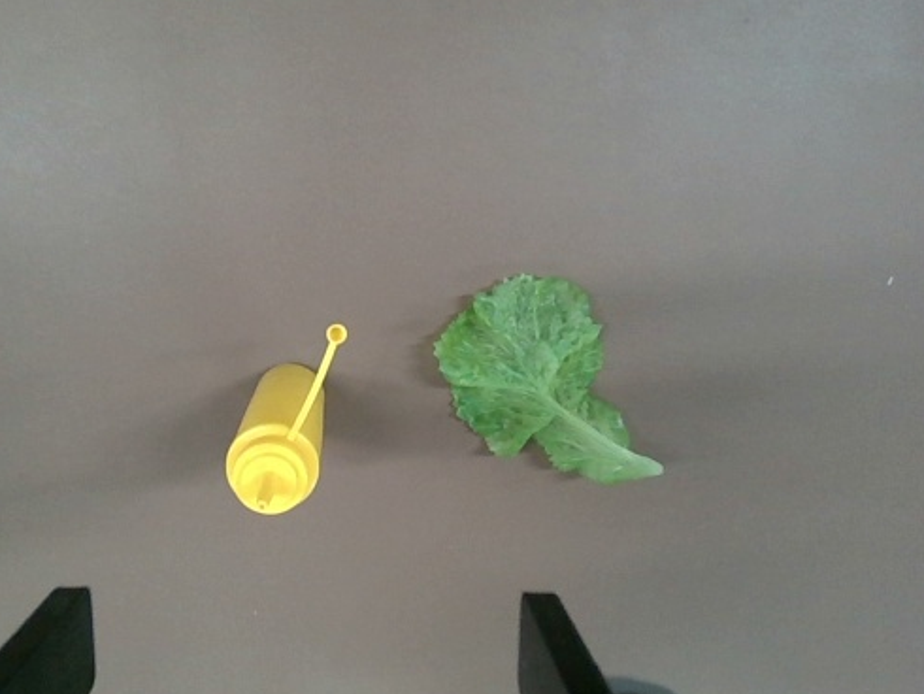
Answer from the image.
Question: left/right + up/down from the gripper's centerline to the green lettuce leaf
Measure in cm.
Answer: right 12.0 centimetres; up 1.5 centimetres

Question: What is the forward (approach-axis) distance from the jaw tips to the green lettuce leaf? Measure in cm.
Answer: 32.6 centimetres

